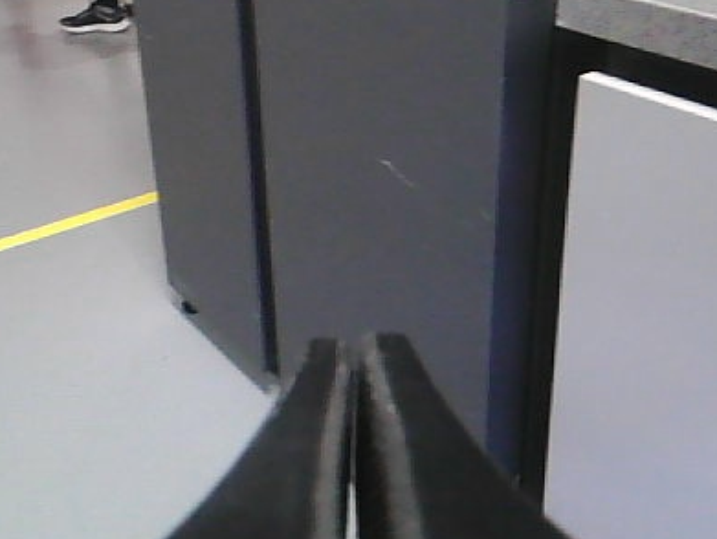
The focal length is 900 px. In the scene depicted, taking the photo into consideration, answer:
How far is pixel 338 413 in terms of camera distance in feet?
0.314

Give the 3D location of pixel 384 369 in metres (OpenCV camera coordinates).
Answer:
(0.003, 0.012, 0.107)

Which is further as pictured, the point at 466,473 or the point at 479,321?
the point at 479,321

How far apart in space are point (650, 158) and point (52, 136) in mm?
2107

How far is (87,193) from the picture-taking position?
2178 mm

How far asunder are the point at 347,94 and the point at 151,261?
97.7 cm

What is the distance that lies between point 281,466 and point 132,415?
1.445 m

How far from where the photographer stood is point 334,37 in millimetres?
1003

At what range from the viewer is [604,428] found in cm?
85.1

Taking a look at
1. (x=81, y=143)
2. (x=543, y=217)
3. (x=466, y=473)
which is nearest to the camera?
(x=466, y=473)

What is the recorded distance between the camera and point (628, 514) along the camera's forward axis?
0.868 meters

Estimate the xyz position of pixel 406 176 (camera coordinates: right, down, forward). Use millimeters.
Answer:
(51, -101, 979)

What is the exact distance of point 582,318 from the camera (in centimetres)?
82.0

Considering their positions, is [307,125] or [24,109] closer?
[307,125]

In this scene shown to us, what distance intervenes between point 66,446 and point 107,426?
6.6 centimetres

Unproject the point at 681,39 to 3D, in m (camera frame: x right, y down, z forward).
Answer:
(0.232, -0.165, 0.640)

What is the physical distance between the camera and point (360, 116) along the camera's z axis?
101.2cm

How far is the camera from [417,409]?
9.7 cm

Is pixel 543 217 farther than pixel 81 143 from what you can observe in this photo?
No

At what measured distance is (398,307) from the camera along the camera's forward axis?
107.9 centimetres

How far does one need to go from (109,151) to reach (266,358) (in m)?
1.159

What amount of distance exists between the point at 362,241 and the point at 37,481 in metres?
0.630

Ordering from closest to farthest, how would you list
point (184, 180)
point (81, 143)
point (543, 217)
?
point (543, 217) → point (184, 180) → point (81, 143)
